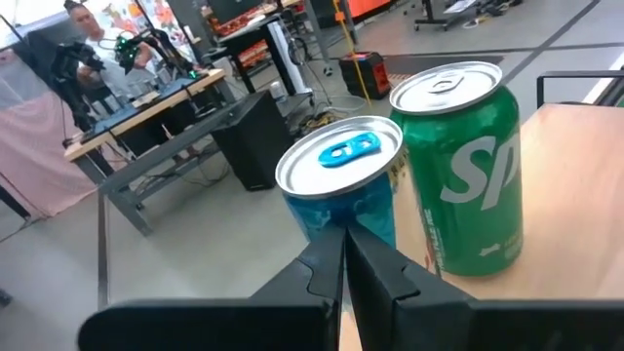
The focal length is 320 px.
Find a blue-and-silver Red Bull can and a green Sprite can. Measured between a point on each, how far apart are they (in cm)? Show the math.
Blue-and-silver Red Bull can: pixel (343, 169), depth ≈ 10.9 cm
Green Sprite can: pixel (455, 113), depth ≈ 14.3 cm
Offset in the image plane ≈ 6.0 cm
Depth offset = 14.3 − 10.9 = 3.4 cm
Straight-line distance = √(offset in the image plane² + depth offset²) = √(6.0² + 3.4²) = 6.9 cm
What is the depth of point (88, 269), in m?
2.39
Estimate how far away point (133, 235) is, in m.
2.56
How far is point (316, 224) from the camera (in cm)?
10.8
